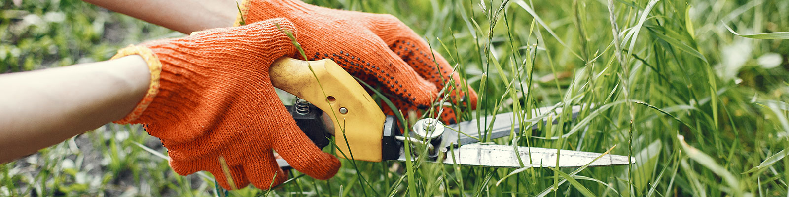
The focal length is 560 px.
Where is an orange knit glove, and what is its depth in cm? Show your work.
Location: (225, 106)
Edges: (143, 43), (324, 179)
Apparent span = √((324 − 143)² + (179 − 43)²) = 226 px
True span ≈ 17.2 cm
Distance = focal length × true span / apparent span = 560 × 17.2 / 226 = 42.6 cm
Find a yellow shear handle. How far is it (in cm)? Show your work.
Location: (335, 103)
Edges: (283, 57), (380, 146)
Apparent span = √((380 − 283)² + (146 − 57)²) = 132 px
True span ≈ 10.7 cm
Distance = focal length × true span / apparent span = 560 × 10.7 / 132 = 45.4 cm
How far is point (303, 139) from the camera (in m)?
0.455
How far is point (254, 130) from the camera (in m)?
0.435
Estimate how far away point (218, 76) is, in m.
0.406
